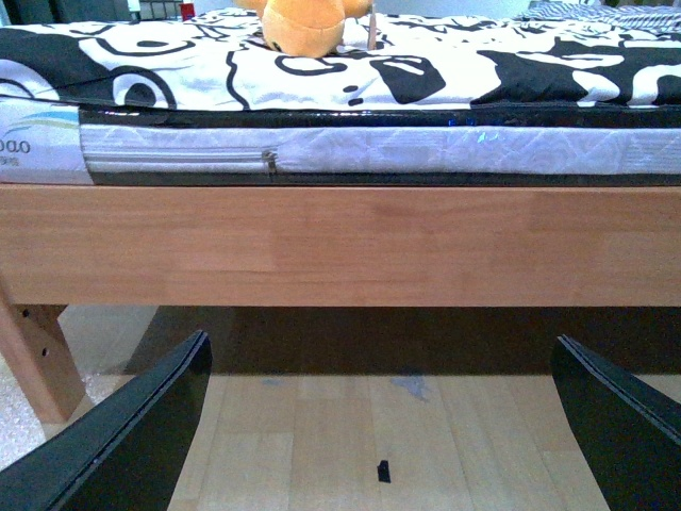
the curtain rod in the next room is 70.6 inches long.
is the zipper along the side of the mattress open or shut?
the zipper looks shut.
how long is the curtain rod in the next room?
the curtain rod is 70.6 inches long.
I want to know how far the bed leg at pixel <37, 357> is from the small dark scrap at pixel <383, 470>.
My estimate is 532mm.
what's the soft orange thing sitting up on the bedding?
a plush toy
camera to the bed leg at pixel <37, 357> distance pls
About 615mm.
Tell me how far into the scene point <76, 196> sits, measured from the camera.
Its depth is about 474mm.
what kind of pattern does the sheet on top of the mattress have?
it has bold black and white cartoon-like shapes printed on it.
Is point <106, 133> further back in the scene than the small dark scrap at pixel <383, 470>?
No.
